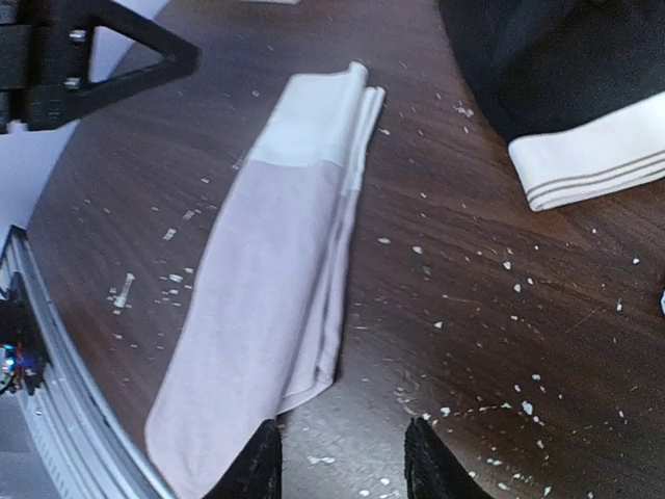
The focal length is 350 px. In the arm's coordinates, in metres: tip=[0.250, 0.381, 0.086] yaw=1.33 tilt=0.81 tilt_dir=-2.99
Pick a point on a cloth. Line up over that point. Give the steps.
Cloth: pixel (257, 347)
Spot straight below the gripper: (401, 404)
Gap right in the image ≈ -0.079 m
Gap up in the image ≈ 0.030 m
Image right, in the arm's axes = (cos(yaw), sin(yaw)) = (cos(1.33), sin(1.33)) = (0.238, 0.971)
Image up, in the arm's axes = (-sin(yaw), cos(yaw)) = (-0.971, 0.238)
Move = gap right · image right + gap up · image up = -0.079 · (0.238, 0.971) + 0.030 · (-0.971, 0.238) = (-0.048, -0.070) m
Target = tip + move = (0.250, 0.381) + (-0.048, -0.070) = (0.202, 0.311) m
Length of the move = √((-0.048)² + (-0.070)²) = 0.085 m
Lined up already (within 0.02 m)? 0.085 ≥ 0.02, so no
